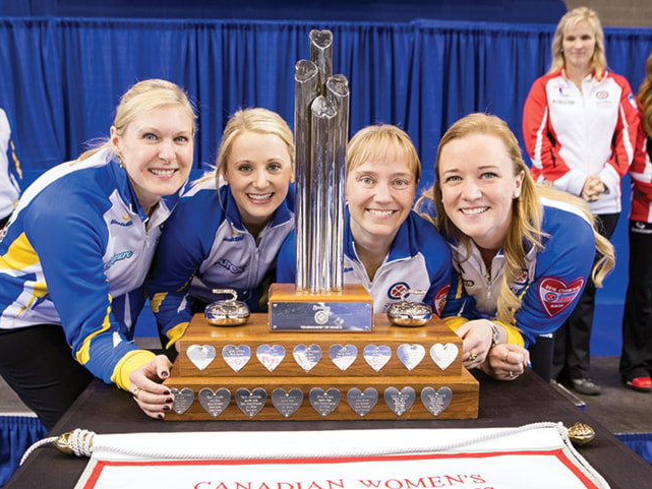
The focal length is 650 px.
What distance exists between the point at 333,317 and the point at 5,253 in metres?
0.82

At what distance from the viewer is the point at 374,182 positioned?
4.44 feet

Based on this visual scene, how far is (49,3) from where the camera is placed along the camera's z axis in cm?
463

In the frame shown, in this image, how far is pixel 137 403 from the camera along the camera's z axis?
3.62ft

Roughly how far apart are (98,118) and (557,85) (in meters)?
3.09

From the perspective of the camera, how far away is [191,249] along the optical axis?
1.52 meters

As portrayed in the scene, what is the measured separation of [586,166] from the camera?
284cm

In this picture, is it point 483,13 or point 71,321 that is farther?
point 483,13

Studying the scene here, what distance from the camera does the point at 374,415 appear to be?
1062 millimetres

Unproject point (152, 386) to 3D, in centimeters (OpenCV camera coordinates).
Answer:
(-28, 23, 105)

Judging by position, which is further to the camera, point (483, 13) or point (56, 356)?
point (483, 13)

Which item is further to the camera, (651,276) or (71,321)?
(651,276)

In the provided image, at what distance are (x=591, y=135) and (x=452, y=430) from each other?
220cm

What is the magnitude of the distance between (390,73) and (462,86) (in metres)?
0.53

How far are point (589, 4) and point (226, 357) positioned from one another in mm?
4991

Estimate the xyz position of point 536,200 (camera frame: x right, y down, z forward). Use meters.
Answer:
(0.46, -0.10, 1.43)

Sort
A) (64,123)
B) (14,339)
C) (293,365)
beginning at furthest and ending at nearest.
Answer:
1. (64,123)
2. (14,339)
3. (293,365)

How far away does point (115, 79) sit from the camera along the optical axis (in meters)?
4.43

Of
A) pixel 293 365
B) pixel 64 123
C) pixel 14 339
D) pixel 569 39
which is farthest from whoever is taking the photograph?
pixel 64 123

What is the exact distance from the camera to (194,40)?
4.42 meters

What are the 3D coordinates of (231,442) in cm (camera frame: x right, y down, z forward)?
(-14, 29, 94)

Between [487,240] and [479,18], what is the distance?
12.8ft

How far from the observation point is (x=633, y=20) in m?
5.08
